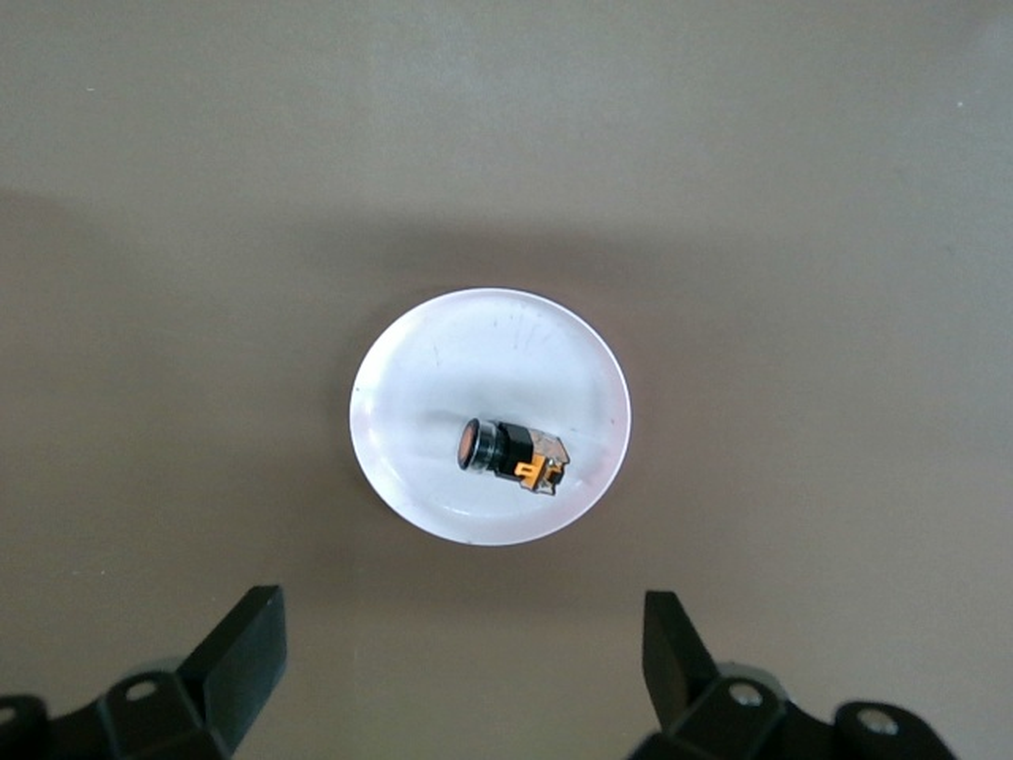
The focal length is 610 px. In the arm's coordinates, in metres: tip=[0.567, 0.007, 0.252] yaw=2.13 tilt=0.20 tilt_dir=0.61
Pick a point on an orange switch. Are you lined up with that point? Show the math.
Orange switch: pixel (510, 452)
Spot straight below the gripper: (485, 351)
Gap right in the picture ≈ 0.015 m
Gap up in the picture ≈ -0.058 m
Picture right, in the arm's axes = (cos(yaw), sin(yaw)) = (cos(2.13), sin(2.13)) = (-0.531, 0.848)
Picture up, in the arm's axes = (-sin(yaw), cos(yaw)) = (-0.848, -0.531)
Move = gap right * picture right + gap up * picture up = 0.015 * (-0.531, 0.848) + (-0.058) * (-0.848, -0.531) = (0.041, 0.044) m
Target = tip + move = (0.567, 0.007) + (0.041, 0.044) = (0.608, 0.051) m
Length of the move = sqrt(0.041^2 + 0.044^2) = 0.060 m
Lined up (within 0.02 m)? 0.060 >= 0.02, so no
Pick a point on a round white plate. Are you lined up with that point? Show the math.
Round white plate: pixel (488, 415)
Spot straight below the gripper: (485, 351)
Gap right in the picture ≈ 0.001 m
Gap up in the picture ≈ -0.046 m
Picture right, in the arm's axes = (cos(yaw), sin(yaw)) = (cos(2.13), sin(2.13)) = (-0.531, 0.848)
Picture up, in the arm's axes = (-sin(yaw), cos(yaw)) = (-0.848, -0.531)
Move = gap right * picture right + gap up * picture up = 0.001 * (-0.531, 0.848) + (-0.046) * (-0.848, -0.531) = (0.038, 0.025) m
Target = tip + move = (0.567, 0.007) + (0.038, 0.025) = (0.605, 0.032) m
Length of the move = sqrt(0.038^2 + 0.025^2) = 0.045 m
Lined up (within 0.02 m)? 0.045 >= 0.02, so no
